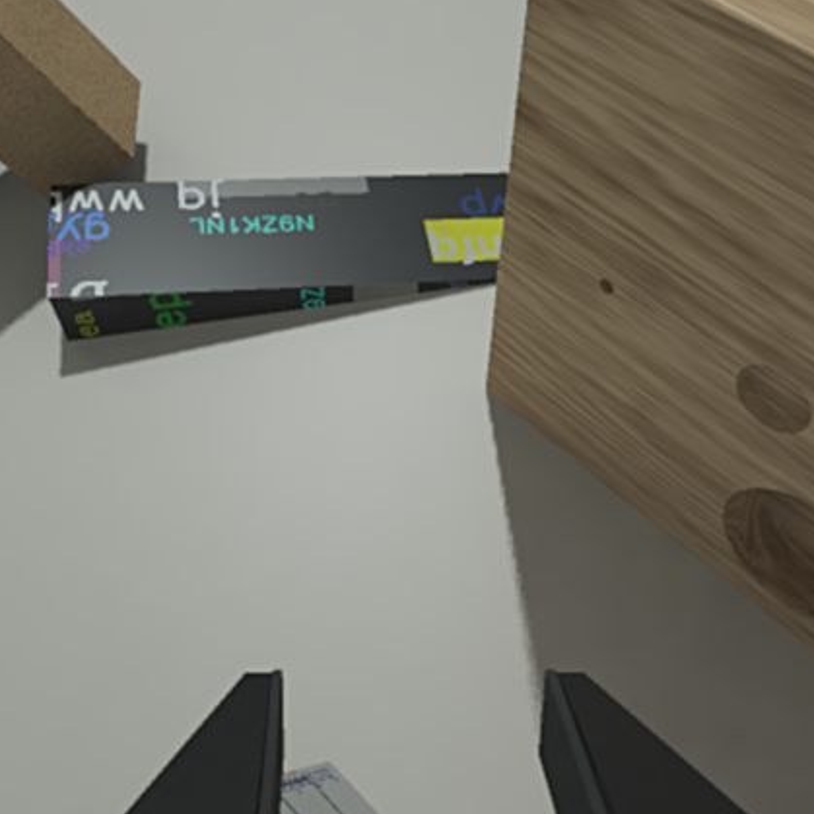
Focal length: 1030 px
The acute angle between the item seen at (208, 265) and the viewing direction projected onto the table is 81 degrees.
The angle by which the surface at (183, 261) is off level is 8 degrees.
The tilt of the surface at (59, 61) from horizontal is 61 degrees.
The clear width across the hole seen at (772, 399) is 1.9 centimeters.
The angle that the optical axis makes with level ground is 56 degrees.
